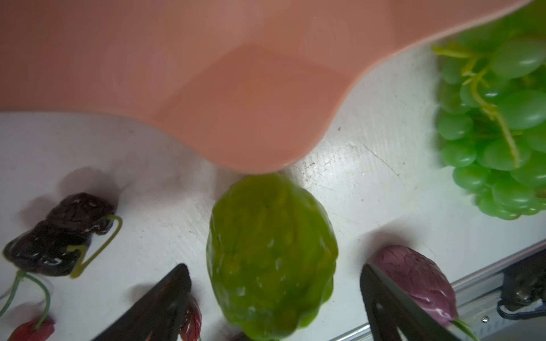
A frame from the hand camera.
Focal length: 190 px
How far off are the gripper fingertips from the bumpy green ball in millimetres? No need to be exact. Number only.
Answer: 26
